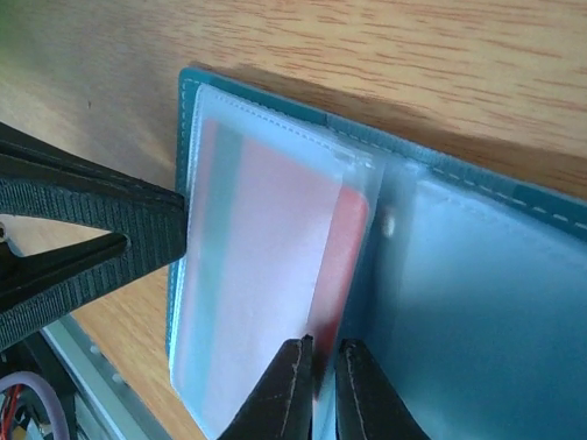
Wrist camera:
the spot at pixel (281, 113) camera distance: 10 cm
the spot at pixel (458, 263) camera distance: 7 cm
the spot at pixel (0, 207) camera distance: 11 cm
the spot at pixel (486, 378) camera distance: 7 cm
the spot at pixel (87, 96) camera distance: 19 cm
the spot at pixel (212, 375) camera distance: 13 cm
